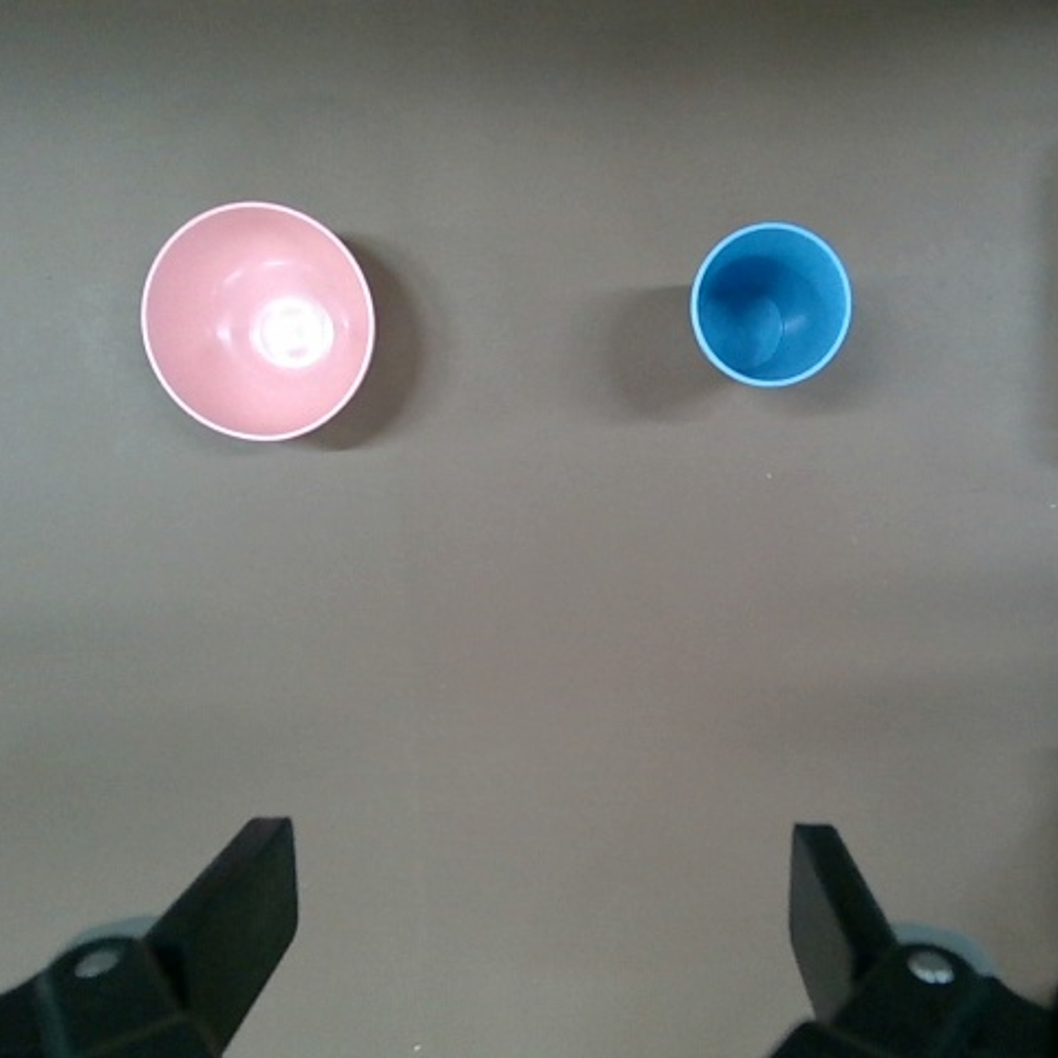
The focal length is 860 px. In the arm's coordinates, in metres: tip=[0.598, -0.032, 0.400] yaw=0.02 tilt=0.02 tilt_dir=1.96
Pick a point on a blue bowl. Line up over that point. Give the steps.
Blue bowl: at (770, 296)
Where the gripper would land: (590, 565)
Gap right in the image ≈ 0.114 m
Gap up in the image ≈ 0.170 m
Image right, in the arm's axes = (cos(yaw), sin(yaw)) = (cos(0.02), sin(0.02)) = (1.000, 0.020)
Image up, in the arm's axes = (-sin(yaw), cos(yaw)) = (-0.020, 1.000)
Move = gap right * image right + gap up * image up = 0.114 * (1.000, 0.020) + 0.170 * (-0.020, 1.000) = (0.111, 0.172) m
New position = tip + move = (0.598, -0.032) + (0.111, 0.172) = (0.709, 0.140) m
Length of the move = sqrt(0.111^2 + 0.172^2) = 0.205 m
Lined up before moving (within 0.02 m)? 0.205 >= 0.02, so no
